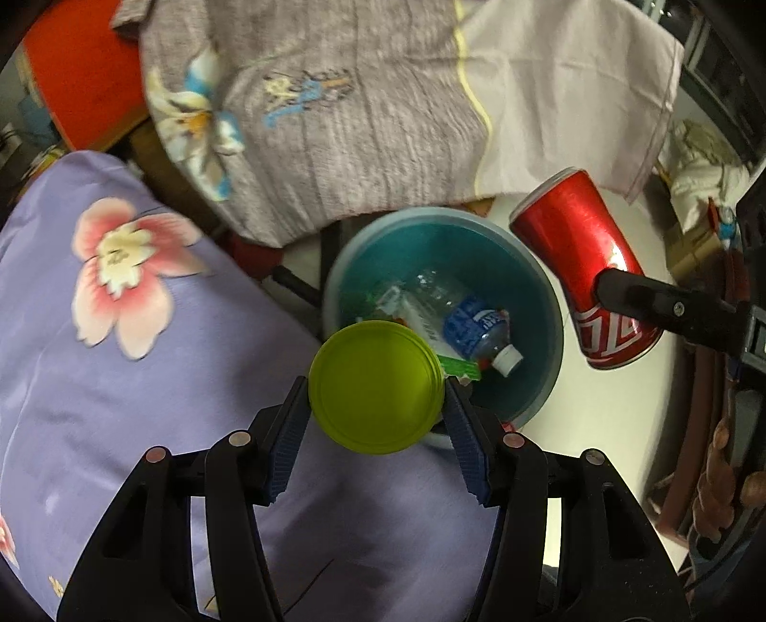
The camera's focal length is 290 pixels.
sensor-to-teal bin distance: 0.313 m.
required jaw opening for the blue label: 0.056 m.
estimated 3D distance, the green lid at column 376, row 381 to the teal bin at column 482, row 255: 0.246 m.
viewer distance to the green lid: 0.119 m.
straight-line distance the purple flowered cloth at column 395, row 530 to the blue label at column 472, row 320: 0.219 m.
